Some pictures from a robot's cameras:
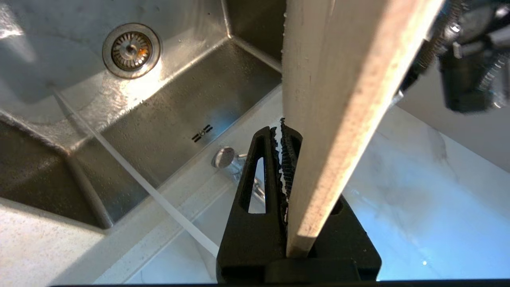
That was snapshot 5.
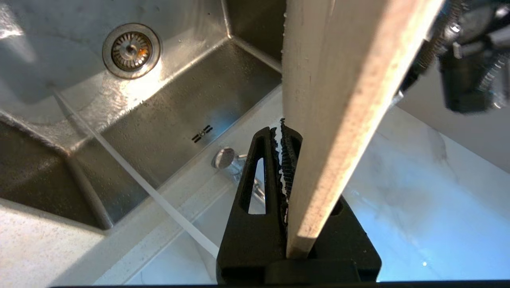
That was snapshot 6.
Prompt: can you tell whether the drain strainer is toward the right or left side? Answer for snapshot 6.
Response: left

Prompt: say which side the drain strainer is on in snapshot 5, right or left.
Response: left

